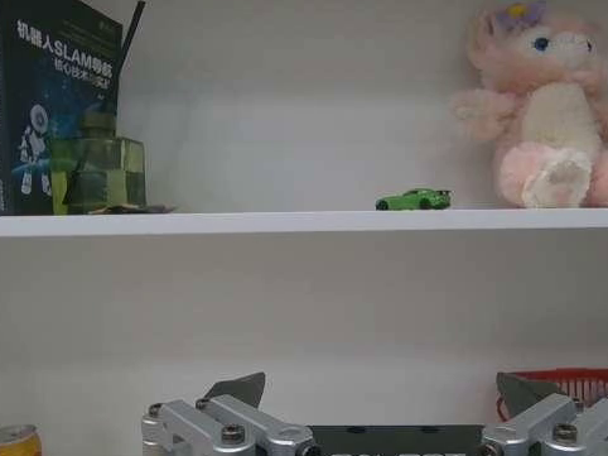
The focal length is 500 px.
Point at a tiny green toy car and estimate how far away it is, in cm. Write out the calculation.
Pixel: (423, 197)
Edges: (378, 200), (449, 198)
Apparent size = sqrt((449 - 378)^2 + (200 - 198)^2) = 71 px
True size: about 7.6 cm
Depth = focal length * true size / apparent size = 500 * 7.6 / 71 = 53.5 cm
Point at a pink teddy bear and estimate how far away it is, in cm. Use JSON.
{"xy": [540, 104], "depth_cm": 58.6}
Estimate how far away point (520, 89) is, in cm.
60.2
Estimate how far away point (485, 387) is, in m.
0.726
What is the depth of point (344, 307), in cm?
70.7
